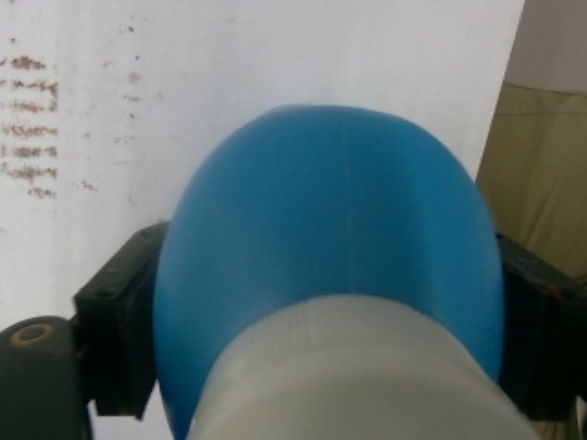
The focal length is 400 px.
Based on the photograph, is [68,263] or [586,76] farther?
[586,76]

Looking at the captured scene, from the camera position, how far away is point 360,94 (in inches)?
8.16

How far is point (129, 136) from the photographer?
20.7 centimetres

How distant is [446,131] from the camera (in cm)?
21.4

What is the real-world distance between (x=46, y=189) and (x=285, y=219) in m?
0.195

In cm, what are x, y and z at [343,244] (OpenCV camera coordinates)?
(0.9, 0.4, 7.0)

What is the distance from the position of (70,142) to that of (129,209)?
0.153 feet

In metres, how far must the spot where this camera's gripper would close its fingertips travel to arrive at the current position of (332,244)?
0.044

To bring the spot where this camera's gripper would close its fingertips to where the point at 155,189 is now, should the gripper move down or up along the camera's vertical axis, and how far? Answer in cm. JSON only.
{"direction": "up", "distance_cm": 2.4}

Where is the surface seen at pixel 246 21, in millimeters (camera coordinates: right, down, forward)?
(-23, -99, 196)

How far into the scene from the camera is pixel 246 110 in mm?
207

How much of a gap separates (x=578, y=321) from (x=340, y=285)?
0.046 metres

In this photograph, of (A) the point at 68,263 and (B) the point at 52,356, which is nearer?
(B) the point at 52,356

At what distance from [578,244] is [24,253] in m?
0.419

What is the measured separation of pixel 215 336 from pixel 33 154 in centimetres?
19.6

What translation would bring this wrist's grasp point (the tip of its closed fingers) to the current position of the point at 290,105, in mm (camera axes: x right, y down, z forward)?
(-6, -67, 93)

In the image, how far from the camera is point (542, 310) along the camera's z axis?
78 mm

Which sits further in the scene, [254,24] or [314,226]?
[254,24]

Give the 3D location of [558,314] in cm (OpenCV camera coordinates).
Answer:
(4.9, 1.7, 7.5)

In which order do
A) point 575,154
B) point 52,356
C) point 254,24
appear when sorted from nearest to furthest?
point 52,356
point 254,24
point 575,154

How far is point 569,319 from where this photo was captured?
7.5 centimetres

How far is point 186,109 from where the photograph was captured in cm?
20.5

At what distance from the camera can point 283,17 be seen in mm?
197

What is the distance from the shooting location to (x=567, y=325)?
0.075 metres

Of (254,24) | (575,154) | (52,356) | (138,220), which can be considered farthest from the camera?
(575,154)

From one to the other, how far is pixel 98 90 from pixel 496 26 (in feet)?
0.671

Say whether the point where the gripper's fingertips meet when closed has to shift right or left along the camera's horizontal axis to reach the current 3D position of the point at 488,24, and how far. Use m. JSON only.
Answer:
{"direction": "right", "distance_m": 0.093}
